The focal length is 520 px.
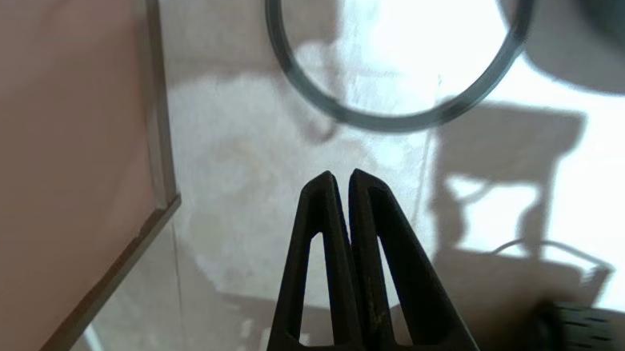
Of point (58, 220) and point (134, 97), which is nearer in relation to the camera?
point (58, 220)

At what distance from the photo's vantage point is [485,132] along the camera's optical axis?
1.903 ft

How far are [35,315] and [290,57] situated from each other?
1.151 feet

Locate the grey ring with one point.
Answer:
[397, 89]

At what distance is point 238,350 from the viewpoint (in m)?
0.760

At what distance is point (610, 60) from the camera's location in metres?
0.537

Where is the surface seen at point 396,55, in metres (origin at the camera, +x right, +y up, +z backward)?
(0.086, 0.124, -0.558)

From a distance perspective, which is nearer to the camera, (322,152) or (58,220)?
(58,220)

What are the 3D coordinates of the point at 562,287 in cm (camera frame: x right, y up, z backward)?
(30.6, -13.8, -64.3)

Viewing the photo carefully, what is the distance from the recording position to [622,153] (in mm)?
570

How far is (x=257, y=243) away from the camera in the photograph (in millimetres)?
675

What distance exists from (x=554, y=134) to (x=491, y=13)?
14.7 centimetres

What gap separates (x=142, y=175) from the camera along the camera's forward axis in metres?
0.563

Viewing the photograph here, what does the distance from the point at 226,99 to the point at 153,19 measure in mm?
113

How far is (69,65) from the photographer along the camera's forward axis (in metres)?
0.420

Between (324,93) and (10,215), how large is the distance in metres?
0.337

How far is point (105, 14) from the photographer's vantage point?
465 mm

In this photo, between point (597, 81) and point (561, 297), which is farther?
point (561, 297)
